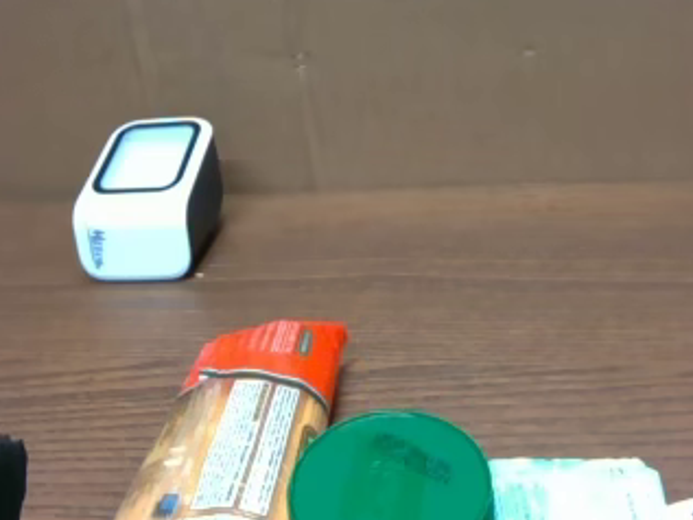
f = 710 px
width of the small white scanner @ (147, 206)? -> Roughly 10.9 centimetres
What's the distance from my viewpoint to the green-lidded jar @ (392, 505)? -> Roughly 21.4 centimetres
